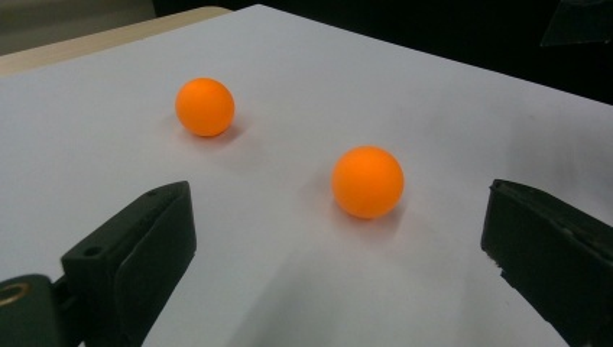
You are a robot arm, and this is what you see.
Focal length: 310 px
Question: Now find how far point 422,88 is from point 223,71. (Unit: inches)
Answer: 7.8 inches

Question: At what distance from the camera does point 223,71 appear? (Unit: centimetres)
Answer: 30.5 centimetres

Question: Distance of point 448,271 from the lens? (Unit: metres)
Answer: 0.163 metres

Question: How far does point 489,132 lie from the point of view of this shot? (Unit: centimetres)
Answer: 26.6 centimetres

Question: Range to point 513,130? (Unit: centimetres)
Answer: 27.0 centimetres

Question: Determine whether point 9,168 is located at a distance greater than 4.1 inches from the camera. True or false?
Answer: true

